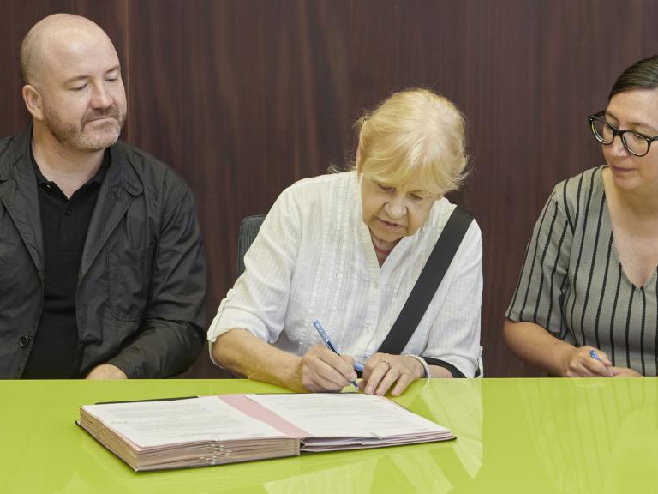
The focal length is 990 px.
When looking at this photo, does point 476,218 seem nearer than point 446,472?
No

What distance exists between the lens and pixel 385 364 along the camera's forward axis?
2015 mm

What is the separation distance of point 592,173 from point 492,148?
60 cm

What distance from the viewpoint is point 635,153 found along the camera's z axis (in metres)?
2.66

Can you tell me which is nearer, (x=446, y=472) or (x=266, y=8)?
(x=446, y=472)

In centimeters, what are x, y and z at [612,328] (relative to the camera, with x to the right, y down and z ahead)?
(79, 23, 276)

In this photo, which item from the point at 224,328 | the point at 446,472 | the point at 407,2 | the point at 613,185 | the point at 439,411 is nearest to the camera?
the point at 446,472

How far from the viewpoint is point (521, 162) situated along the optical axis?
11.3 ft

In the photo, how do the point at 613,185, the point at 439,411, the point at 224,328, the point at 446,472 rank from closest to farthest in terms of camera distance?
the point at 446,472 → the point at 439,411 → the point at 224,328 → the point at 613,185

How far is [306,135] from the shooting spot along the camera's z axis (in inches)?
137

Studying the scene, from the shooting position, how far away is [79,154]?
296 cm

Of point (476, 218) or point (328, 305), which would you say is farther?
point (476, 218)

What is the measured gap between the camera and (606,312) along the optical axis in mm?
2761

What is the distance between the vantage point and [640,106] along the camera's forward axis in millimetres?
2665

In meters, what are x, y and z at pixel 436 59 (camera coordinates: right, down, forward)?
(0.37, -0.65, 3.42)

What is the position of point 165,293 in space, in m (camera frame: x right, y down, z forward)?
(-0.49, 0.14, 2.98)

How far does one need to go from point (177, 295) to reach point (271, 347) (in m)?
0.84

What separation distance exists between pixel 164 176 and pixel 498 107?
1186mm

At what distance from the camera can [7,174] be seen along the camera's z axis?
2917mm

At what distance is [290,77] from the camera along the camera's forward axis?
11.3ft

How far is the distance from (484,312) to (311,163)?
82 cm

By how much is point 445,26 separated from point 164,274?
1298 millimetres

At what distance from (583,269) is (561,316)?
158 mm
